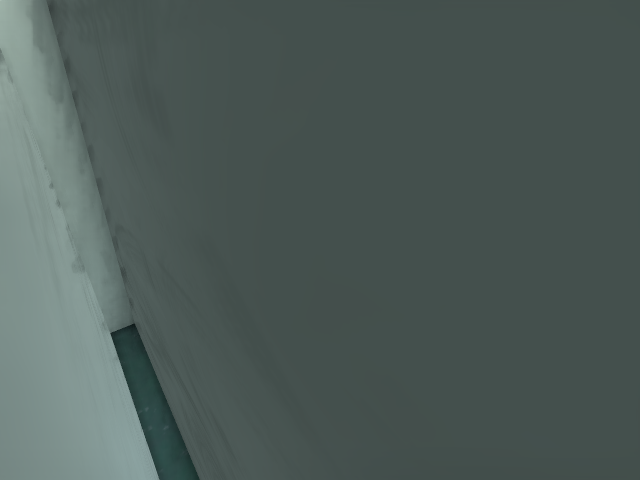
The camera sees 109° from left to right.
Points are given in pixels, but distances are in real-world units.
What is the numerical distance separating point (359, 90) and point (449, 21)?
1.78 inches

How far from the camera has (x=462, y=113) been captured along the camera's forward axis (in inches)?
3.81

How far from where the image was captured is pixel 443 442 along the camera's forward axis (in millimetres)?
143

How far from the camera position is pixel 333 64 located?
5.17 inches

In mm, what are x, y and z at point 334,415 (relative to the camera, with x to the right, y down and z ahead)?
(14, 167, 218)

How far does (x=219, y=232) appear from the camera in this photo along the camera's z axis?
297mm

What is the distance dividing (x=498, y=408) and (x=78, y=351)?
0.43m

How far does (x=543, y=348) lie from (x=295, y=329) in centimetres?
18.2

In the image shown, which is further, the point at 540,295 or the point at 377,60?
the point at 377,60

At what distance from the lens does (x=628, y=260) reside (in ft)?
0.25

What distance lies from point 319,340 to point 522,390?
13.8 cm

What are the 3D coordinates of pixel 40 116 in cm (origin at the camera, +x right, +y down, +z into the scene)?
(-122.3, -54.1, 100.3)

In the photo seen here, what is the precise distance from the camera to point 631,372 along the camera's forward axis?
0.08 metres

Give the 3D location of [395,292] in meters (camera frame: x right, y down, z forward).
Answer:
(0.046, 0.032, 0.140)

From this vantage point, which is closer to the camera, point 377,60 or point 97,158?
point 377,60

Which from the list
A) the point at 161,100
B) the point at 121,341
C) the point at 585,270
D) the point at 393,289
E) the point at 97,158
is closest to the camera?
the point at 585,270

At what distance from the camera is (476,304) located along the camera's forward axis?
11.1 cm

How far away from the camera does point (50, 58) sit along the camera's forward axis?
0.94 m

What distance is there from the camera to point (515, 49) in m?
0.08

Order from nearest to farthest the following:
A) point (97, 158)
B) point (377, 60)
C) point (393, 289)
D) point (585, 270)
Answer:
point (585, 270) < point (377, 60) < point (393, 289) < point (97, 158)

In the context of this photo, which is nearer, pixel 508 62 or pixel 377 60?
pixel 508 62

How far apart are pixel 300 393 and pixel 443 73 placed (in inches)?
11.66

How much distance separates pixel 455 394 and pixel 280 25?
25.1 centimetres
